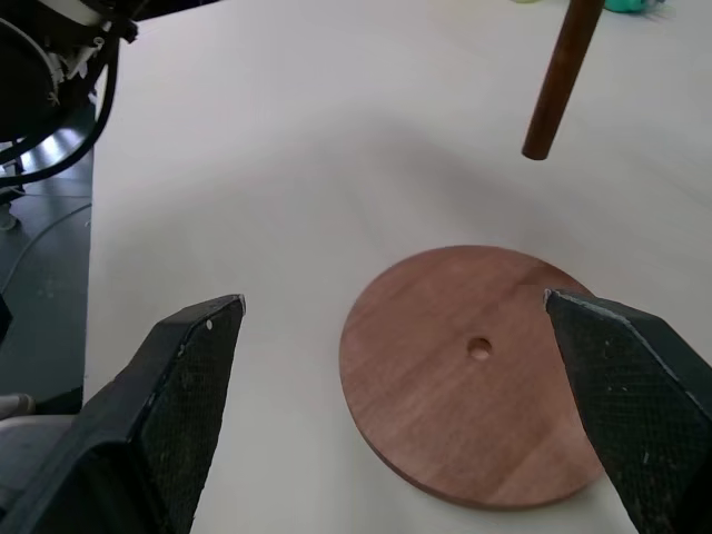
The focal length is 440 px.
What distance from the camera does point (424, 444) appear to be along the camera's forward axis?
19.2 cm

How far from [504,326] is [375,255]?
3.51 inches

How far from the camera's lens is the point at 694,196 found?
27.6cm

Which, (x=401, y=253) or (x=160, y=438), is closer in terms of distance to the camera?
(x=160, y=438)

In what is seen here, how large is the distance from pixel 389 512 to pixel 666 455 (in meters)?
0.147

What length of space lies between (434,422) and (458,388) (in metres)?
0.020

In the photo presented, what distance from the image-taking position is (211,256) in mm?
290

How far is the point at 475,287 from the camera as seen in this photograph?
0.242m

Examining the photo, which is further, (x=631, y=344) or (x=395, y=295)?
(x=395, y=295)

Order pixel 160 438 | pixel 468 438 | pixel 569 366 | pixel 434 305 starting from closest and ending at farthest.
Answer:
pixel 160 438 < pixel 569 366 < pixel 468 438 < pixel 434 305

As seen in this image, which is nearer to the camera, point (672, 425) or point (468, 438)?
point (672, 425)

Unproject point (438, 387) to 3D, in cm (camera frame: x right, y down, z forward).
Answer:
(4.1, 5.7, 20.7)

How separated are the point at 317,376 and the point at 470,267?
0.344 feet

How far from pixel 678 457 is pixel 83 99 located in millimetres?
284

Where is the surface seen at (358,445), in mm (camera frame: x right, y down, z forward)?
(4, 83, 204)

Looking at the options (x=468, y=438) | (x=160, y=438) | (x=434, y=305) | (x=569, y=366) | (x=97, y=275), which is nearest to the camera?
(x=160, y=438)

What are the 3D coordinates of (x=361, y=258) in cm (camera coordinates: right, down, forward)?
(0.6, -0.5, 27.5)

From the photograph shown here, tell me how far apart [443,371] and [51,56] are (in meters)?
0.243

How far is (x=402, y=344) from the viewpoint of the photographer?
22.4cm

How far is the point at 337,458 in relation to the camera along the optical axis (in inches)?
7.89

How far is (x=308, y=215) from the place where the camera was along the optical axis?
0.304 meters

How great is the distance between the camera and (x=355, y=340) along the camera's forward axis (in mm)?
228

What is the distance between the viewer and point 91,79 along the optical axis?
235 millimetres
